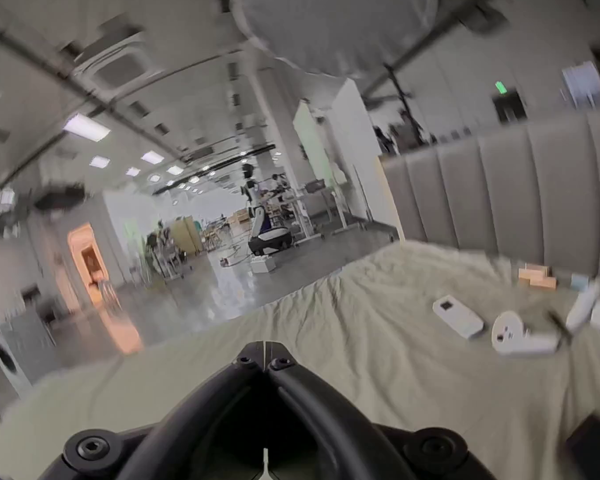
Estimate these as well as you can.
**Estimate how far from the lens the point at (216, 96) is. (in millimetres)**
6003 mm

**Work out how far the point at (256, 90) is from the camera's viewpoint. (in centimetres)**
541 cm

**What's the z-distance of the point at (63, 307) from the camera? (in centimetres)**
458 cm

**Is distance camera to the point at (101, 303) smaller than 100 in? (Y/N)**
N

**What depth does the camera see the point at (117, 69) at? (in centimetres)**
209 cm

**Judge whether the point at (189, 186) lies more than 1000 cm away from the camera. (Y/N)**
N

